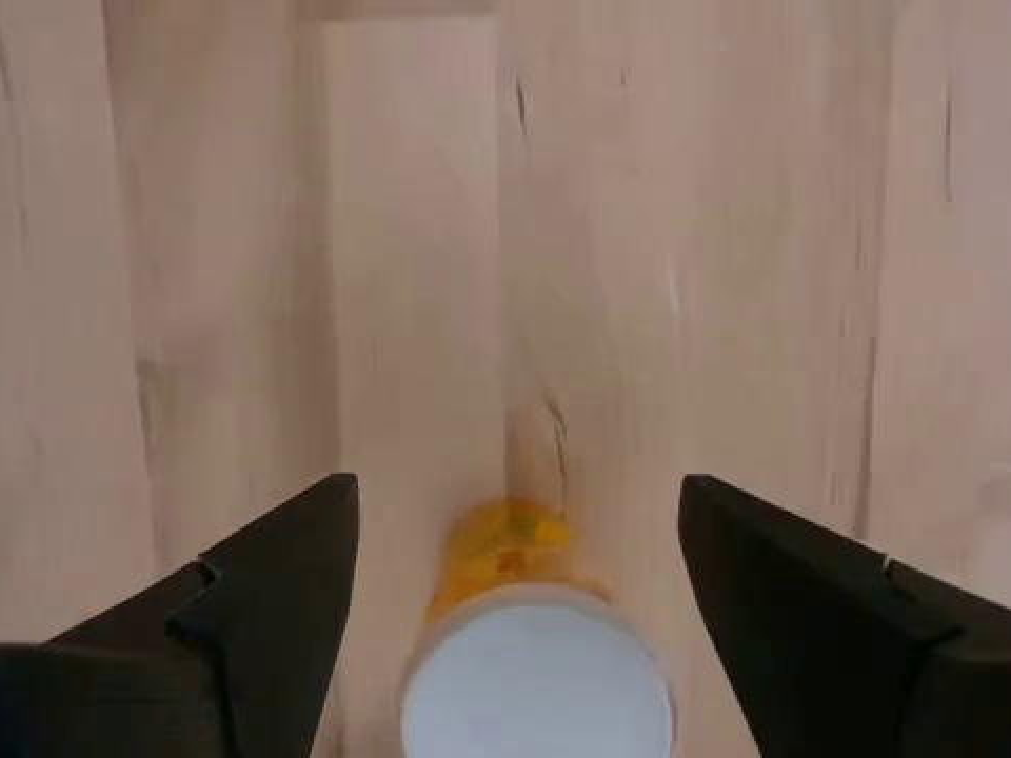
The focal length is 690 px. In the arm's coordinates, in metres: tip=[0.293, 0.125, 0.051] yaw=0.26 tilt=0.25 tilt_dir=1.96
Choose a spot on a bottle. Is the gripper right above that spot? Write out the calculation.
Bottle: at (529, 630)
Going straight down, the gripper lands at: (516, 432)
Gap right in the picture: about 0.000 m
Gap up in the picture: about -0.020 m
Picture right, in the arm's axes = (cos(yaw), sin(yaw)) = (cos(0.26), sin(0.26)) = (0.966, 0.257)
Picture up, in the arm's axes = (-sin(yaw), cos(yaw)) = (-0.257, 0.966)
Move = gap right * picture right + gap up * picture up = 0.000 * (0.966, 0.257) + (-0.020) * (-0.257, 0.966) = (0.005, -0.019) m
Target = tip + move = (0.293, 0.125) + (0.005, -0.019) = (0.298, 0.106) m
Length of the move = sqrt(0.005^2 + (-0.019)^2) = 0.01965 m
Lined up (within 0.02 m)? 0.01965 < 0.02, so yes
